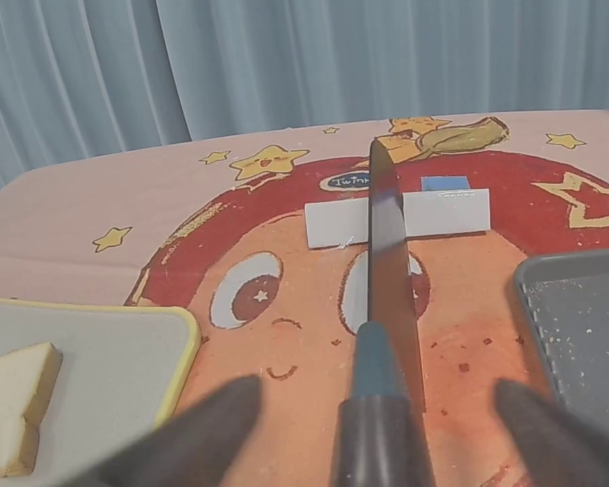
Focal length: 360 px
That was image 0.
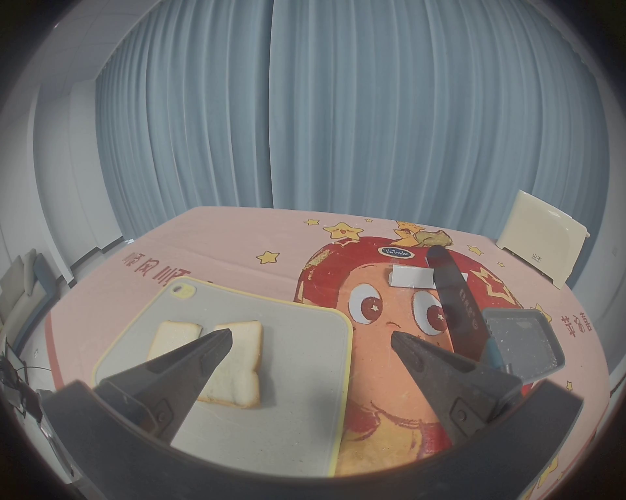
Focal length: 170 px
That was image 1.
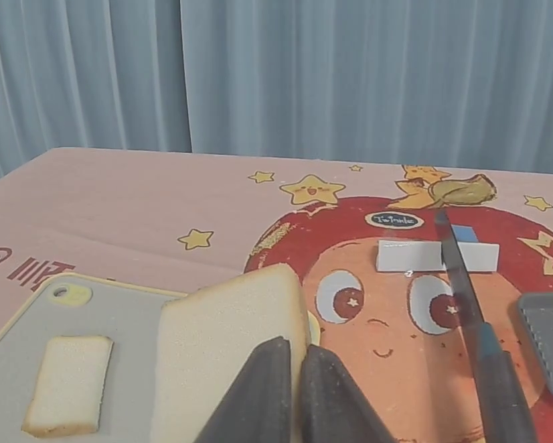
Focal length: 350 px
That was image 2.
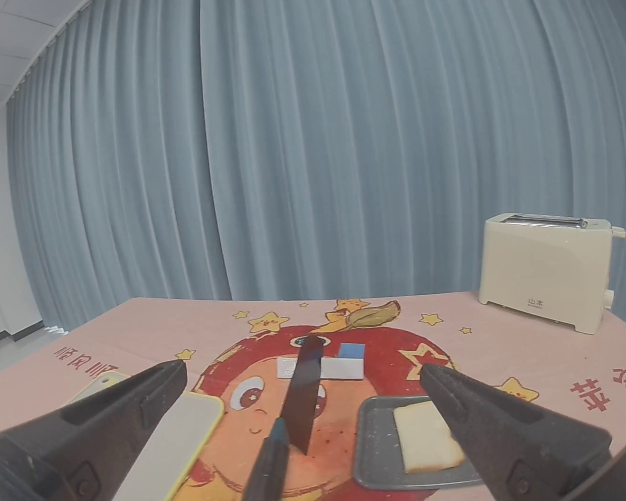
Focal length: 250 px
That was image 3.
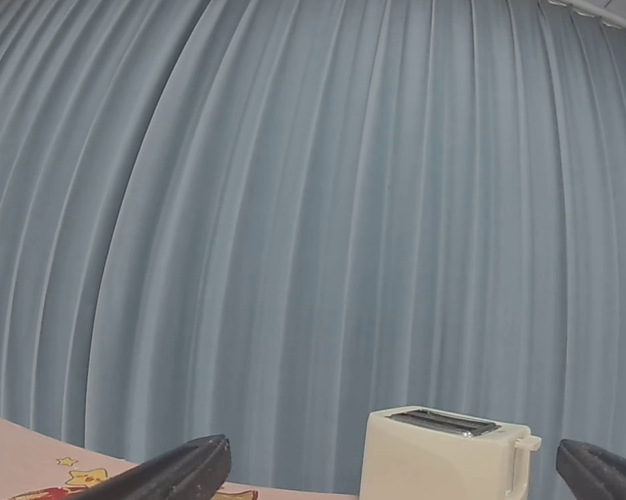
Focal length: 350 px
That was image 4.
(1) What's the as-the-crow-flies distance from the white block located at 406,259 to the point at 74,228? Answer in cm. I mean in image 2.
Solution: Best guess: 36.5 centimetres.
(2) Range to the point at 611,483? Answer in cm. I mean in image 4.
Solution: Roughly 5.3 centimetres.
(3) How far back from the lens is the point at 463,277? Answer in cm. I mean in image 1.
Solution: The depth is 12.1 centimetres.
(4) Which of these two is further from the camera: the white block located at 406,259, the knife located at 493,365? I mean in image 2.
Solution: I'd go with the white block.
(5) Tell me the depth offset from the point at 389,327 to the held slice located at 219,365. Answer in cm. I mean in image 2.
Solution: My estimate is -16.2 centimetres.
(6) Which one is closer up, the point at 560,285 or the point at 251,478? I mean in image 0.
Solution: The point at 251,478 is closer to the camera.
